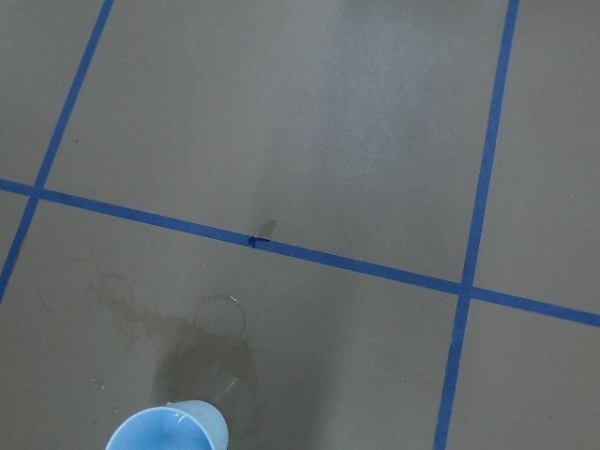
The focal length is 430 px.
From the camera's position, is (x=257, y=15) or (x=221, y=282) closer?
(x=221, y=282)

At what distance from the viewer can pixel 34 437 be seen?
1.192ft

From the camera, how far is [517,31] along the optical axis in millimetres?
420

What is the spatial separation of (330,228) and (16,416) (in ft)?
1.032

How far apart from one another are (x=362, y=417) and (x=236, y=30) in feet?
1.243

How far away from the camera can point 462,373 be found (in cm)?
36.1

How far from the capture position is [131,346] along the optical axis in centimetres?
37.5

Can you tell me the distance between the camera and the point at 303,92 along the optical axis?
41.6cm

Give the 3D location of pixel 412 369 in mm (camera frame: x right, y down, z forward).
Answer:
(94, 123, 363)

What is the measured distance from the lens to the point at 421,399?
359mm

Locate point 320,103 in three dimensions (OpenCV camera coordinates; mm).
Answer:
(19, -114, 413)

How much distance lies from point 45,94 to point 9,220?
129 millimetres

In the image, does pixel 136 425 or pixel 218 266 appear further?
pixel 218 266

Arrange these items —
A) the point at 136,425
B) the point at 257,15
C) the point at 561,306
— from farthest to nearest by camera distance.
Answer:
the point at 257,15 > the point at 561,306 > the point at 136,425

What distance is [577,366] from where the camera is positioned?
1.178 feet

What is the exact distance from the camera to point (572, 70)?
41.0 cm

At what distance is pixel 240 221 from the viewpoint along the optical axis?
0.393 metres

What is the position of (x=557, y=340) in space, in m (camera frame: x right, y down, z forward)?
(0.217, 0.099, 0.364)

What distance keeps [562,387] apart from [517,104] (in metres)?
0.253

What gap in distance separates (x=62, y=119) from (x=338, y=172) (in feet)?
0.896

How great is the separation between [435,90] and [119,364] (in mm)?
379

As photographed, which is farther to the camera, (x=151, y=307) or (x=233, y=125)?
(x=233, y=125)

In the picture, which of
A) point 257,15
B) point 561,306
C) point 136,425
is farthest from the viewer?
point 257,15
